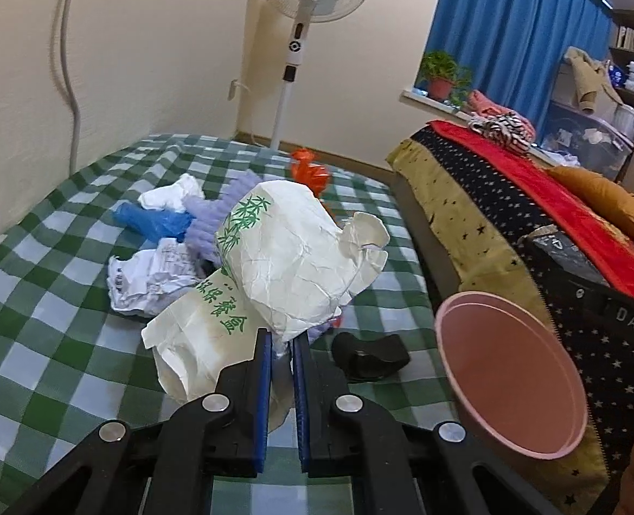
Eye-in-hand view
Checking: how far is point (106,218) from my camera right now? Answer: About 12.0 in.
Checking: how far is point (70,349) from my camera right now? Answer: About 7.2 in.
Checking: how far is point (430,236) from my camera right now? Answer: About 34.6 in.
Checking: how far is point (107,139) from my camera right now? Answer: About 16.8 in.
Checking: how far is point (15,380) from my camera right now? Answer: About 5.5 in.
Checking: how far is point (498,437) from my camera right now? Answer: About 9.1 in.
